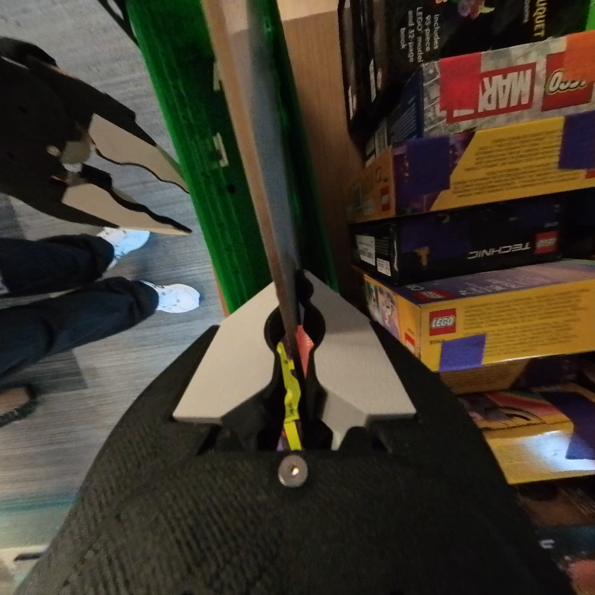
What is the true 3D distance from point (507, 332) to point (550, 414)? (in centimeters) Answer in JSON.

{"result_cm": 7.9}

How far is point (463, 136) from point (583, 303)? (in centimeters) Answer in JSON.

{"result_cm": 12.0}

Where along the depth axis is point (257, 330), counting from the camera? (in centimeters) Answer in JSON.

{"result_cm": 9.2}

